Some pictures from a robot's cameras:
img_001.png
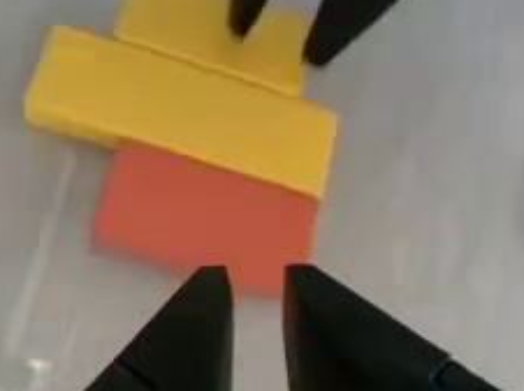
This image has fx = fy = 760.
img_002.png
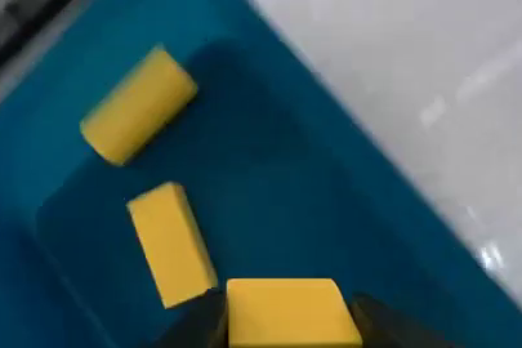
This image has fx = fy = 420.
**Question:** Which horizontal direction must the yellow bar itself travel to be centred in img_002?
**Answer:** right

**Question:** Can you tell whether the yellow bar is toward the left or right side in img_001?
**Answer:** left

